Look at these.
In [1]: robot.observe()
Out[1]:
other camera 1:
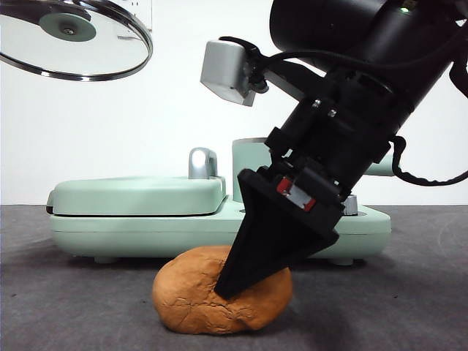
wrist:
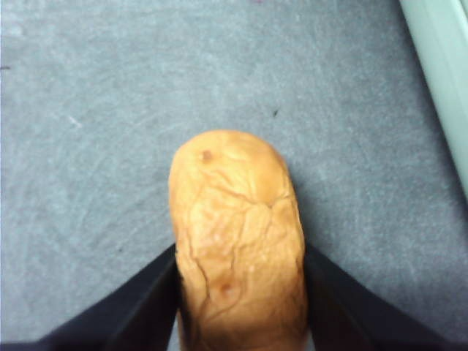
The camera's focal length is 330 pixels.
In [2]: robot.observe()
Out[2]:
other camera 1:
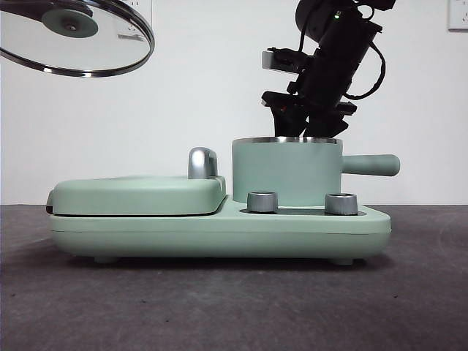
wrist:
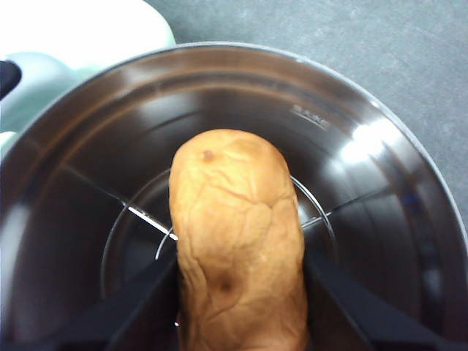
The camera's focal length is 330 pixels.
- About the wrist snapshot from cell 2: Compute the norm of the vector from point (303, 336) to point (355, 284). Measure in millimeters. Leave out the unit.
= 27
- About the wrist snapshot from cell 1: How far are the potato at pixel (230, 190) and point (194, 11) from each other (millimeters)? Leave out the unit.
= 126
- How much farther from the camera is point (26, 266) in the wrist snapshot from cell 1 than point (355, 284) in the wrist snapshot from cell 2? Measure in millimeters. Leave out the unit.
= 58
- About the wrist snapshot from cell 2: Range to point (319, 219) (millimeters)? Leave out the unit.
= 154
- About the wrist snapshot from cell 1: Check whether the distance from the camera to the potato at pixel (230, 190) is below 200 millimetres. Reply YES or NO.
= YES.
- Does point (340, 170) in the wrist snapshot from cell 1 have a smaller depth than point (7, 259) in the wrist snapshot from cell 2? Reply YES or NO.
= NO.
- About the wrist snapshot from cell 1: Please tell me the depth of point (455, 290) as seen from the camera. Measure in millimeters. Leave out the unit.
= 147
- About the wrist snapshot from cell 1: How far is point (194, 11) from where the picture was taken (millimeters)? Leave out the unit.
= 183
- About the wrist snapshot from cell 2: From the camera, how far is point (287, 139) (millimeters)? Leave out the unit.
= 138
